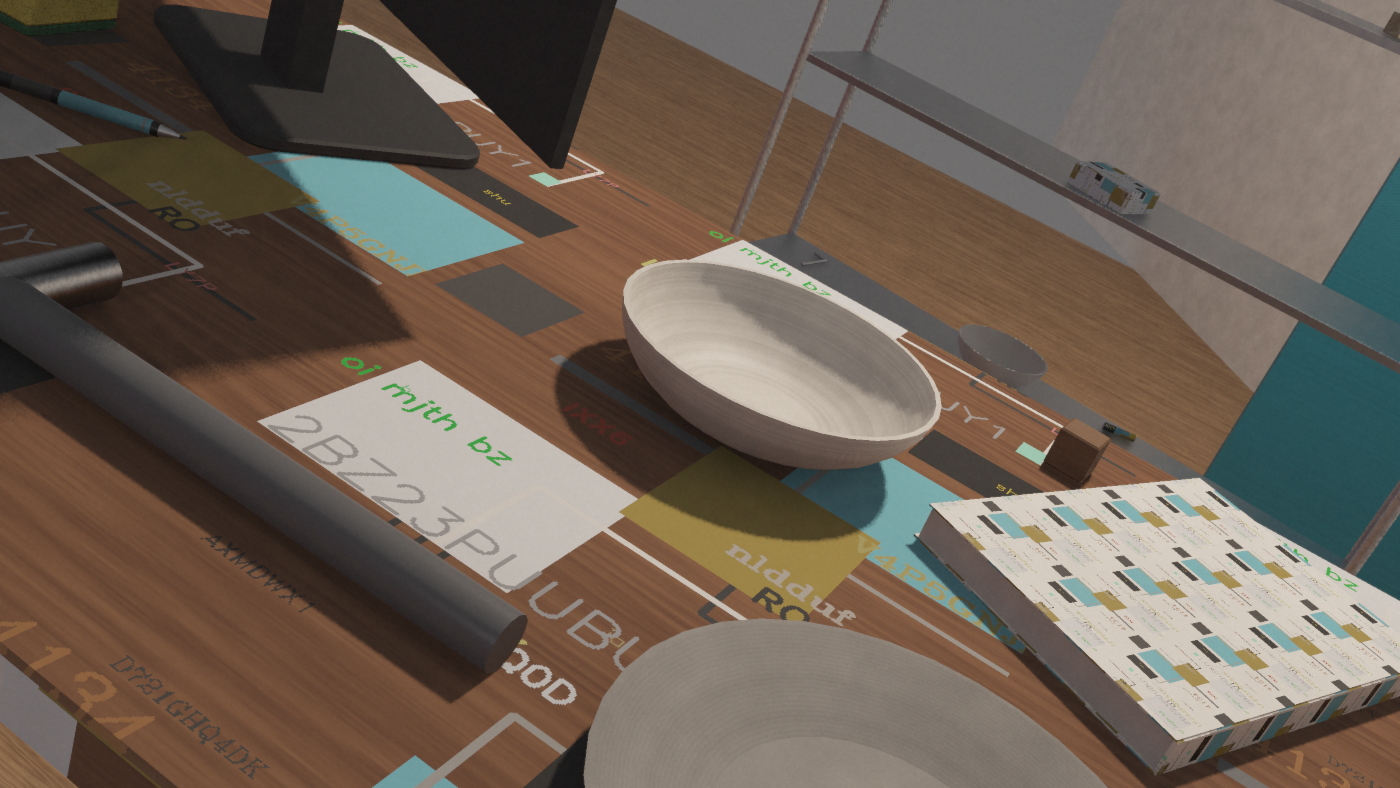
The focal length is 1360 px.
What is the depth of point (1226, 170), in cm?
447.9
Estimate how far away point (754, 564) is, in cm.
62.2
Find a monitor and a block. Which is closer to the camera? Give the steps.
Monitor: at (375, 93), depth ≈ 95.0 cm
Block: at (1077, 450), depth ≈ 81.6 cm
Comparison: 81.6 < 95.0
Answer: block
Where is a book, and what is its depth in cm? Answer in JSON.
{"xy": [1168, 614], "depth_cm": 67.3}
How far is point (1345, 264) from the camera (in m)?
2.414
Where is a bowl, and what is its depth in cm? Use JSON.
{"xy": [775, 366], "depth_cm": 79.4}
